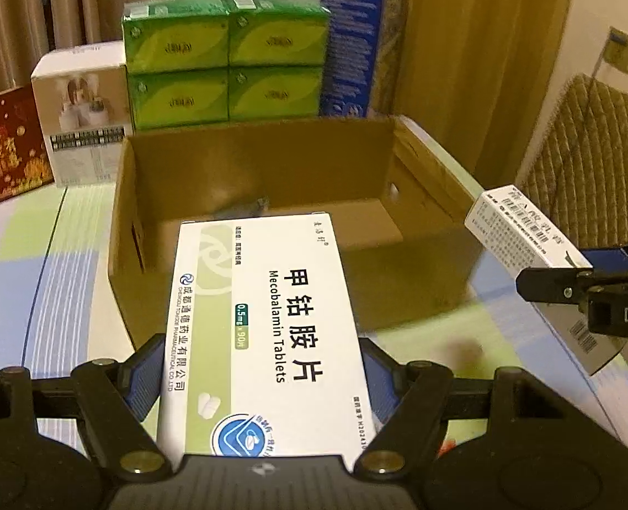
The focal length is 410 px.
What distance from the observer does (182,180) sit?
46.2 centimetres

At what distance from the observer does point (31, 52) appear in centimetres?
104.5

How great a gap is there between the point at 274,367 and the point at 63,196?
0.526 meters

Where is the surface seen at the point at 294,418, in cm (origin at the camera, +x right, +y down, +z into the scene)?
(-0.5, 5.0, 11.9)

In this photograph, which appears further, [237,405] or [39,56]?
[39,56]

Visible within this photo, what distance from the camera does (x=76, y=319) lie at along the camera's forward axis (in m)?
0.375

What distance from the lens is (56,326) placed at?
0.363 metres

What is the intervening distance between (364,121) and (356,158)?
0.172 ft

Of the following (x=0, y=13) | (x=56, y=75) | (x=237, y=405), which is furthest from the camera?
(x=0, y=13)

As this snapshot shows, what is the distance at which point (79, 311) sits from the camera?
15.07 inches

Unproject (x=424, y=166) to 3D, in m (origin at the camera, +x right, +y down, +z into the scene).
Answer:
(0.128, -0.099, 0.454)

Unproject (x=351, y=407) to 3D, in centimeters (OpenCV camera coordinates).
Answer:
(1.2, 4.7, 12.2)

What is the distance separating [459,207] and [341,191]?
7.47 inches

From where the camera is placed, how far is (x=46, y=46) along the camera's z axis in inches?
40.71

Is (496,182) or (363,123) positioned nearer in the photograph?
(363,123)

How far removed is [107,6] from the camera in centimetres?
107.2

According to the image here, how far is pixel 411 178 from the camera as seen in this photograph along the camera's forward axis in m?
0.486

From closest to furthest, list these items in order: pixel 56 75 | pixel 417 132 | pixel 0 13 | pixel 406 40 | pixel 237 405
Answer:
1. pixel 237 405
2. pixel 56 75
3. pixel 406 40
4. pixel 417 132
5. pixel 0 13

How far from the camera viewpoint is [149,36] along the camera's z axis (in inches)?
16.44

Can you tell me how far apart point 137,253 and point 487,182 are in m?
0.987

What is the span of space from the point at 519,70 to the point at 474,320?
0.725m

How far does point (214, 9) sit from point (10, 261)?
0.405 meters

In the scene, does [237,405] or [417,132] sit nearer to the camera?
[237,405]
